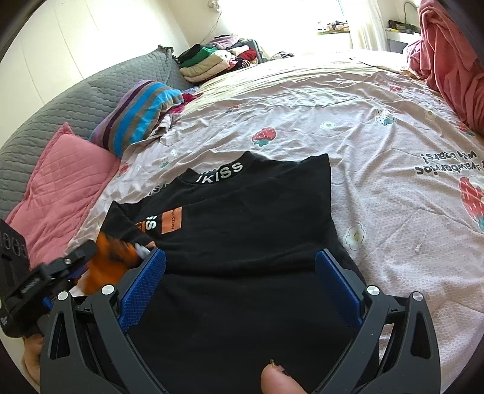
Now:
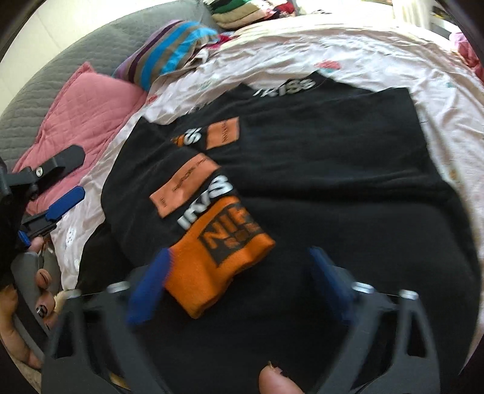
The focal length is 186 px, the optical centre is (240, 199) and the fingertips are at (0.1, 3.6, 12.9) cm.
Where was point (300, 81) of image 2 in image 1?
[231, 166]
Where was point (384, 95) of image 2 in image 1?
[299, 170]
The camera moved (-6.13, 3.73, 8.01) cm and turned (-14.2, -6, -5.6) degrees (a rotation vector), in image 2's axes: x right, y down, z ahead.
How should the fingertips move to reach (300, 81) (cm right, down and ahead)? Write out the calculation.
Match in image 1: (231, 166)
Lens distortion: too large to triangulate
Depth ≈ 23.4 cm
Right of the camera ≈ 9.3 cm
Down from the camera ≈ -18.0 cm
From the fingertips = (right, down, depth) − fingertips = (9.3, -18.0, 23.4) − (0.1, 3.6, 12.9) = (9.2, -21.6, 10.5) cm
If I closed now, would that point be between the fingertips? no
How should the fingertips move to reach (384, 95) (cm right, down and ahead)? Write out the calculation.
Match in image 1: (299, 170)
Lens distortion: too large to triangulate
Depth ≈ 15.5 cm
Right of the camera ≈ 18.4 cm
Down from the camera ≈ -13.3 cm
From the fingertips = (right, down, depth) − fingertips = (18.4, -13.3, 15.5) − (0.1, 3.6, 12.9) = (18.3, -16.9, 2.6) cm
If I closed now, would that point be between the fingertips? no
